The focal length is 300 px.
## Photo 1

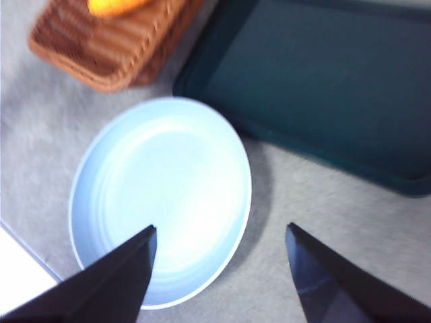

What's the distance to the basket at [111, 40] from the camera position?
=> 391 mm
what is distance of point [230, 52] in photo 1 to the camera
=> 327 mm
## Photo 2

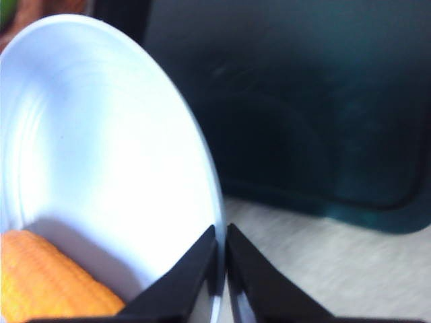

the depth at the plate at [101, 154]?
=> 175 mm
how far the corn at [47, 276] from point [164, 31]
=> 180 mm
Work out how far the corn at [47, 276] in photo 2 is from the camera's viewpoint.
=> 158 mm
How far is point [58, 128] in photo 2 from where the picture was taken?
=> 192 mm
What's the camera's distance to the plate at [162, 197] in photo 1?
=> 310 mm
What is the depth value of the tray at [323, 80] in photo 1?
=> 279 mm
